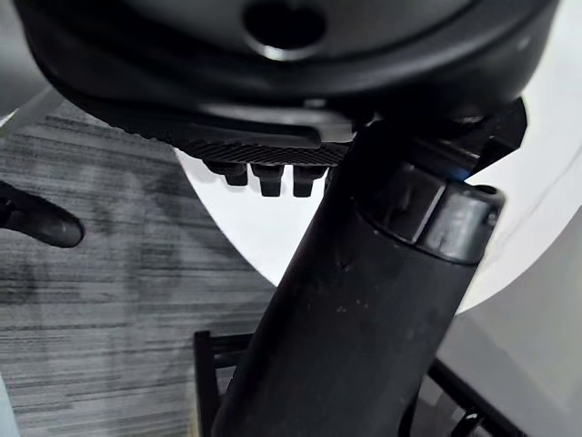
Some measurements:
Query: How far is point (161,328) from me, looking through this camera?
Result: 73.7 cm
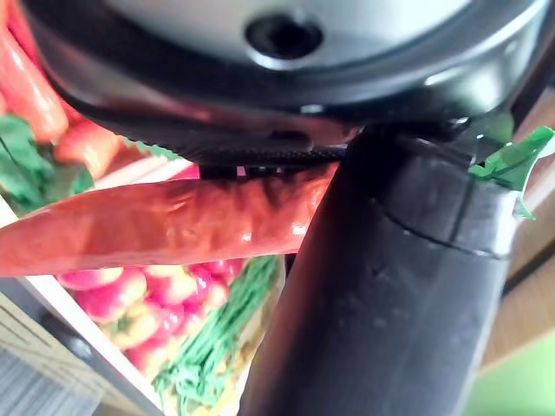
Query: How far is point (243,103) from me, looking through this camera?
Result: 4.4 cm
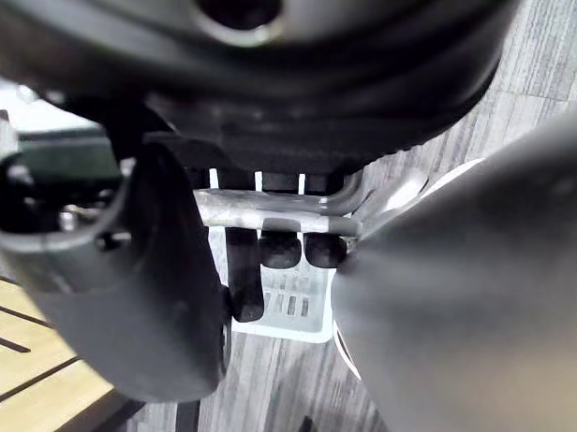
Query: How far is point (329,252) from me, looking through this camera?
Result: 11.1 cm
